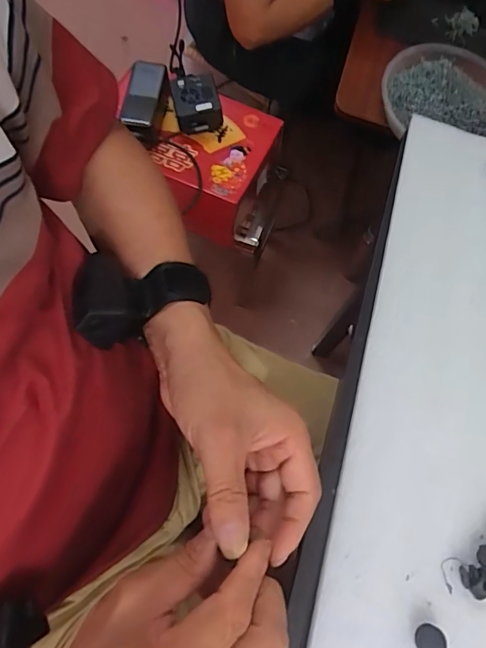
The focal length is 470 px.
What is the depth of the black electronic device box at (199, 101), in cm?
77.9
